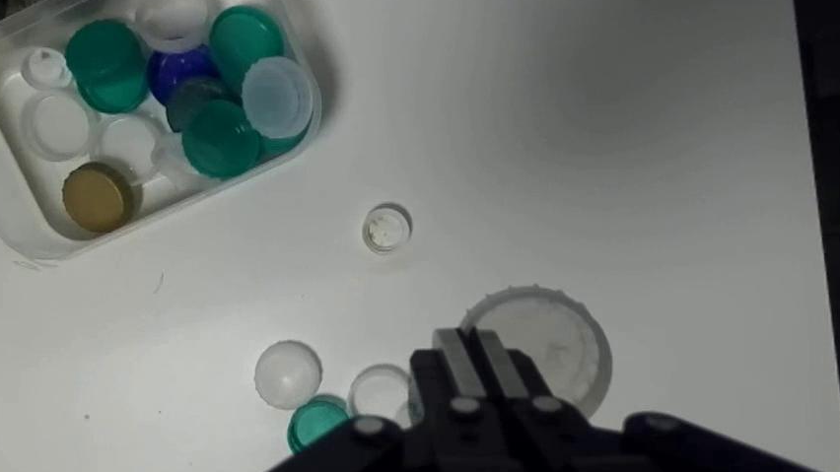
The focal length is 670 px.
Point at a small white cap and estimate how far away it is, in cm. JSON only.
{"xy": [387, 229], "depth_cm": 39.7}
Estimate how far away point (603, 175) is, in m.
0.392
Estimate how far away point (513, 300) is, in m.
0.189
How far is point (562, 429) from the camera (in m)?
0.122
